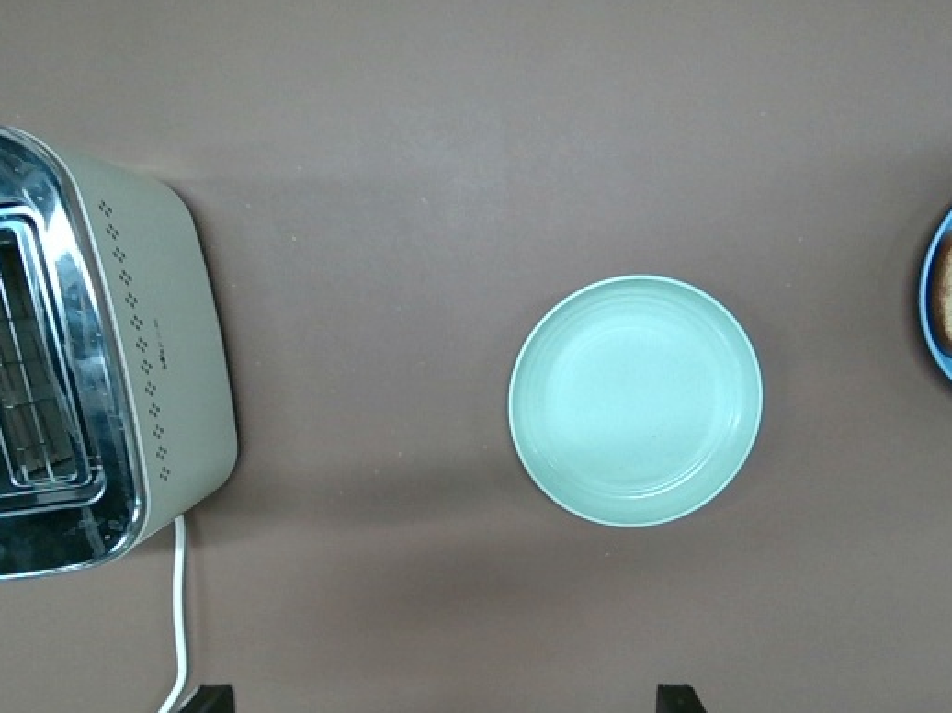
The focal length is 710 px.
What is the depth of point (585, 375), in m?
0.569
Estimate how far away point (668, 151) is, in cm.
54.5
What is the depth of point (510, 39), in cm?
52.9
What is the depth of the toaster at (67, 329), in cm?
40.0
